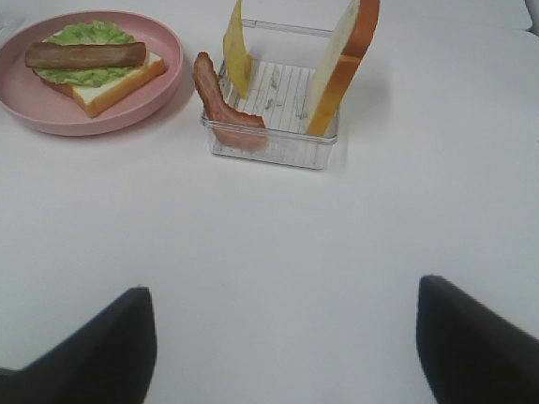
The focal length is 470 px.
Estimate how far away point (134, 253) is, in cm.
40.1
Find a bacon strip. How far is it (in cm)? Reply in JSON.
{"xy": [42, 54], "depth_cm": 51.7}
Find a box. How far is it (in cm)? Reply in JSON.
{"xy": [286, 52], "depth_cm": 57.8}
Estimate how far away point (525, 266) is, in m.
0.414
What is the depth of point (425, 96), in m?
0.563
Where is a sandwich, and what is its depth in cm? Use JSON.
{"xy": [93, 63], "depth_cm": 51.7}
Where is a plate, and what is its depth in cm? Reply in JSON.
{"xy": [42, 110], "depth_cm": 50.1}
